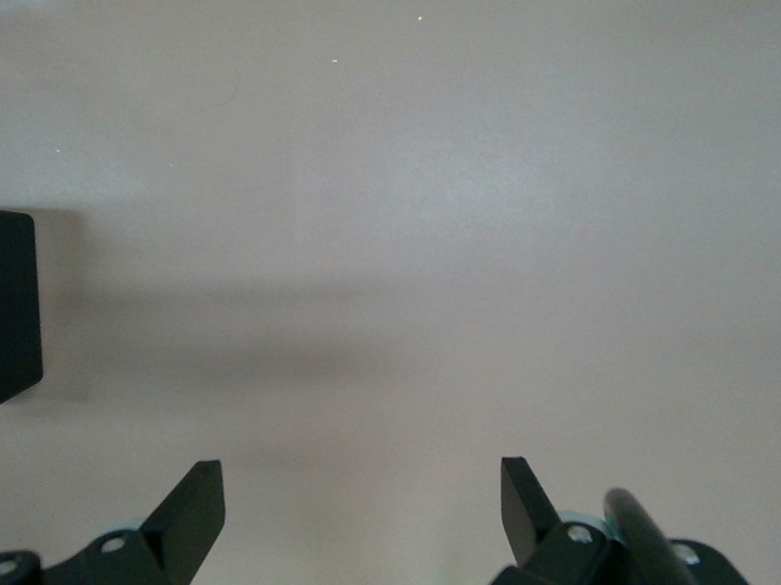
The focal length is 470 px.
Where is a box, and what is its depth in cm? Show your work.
Pixel: (15, 306)
Endpoints: (21, 213), (21, 391)
Apparent span = 391 - 213 = 178 px
Actual span: about 22.1 cm
Depth = focal length * actual span / apparent span = 470 * 22.1 / 178 = 58.4 cm
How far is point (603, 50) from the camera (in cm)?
57.1
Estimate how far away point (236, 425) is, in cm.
63.9
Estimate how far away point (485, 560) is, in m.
0.667
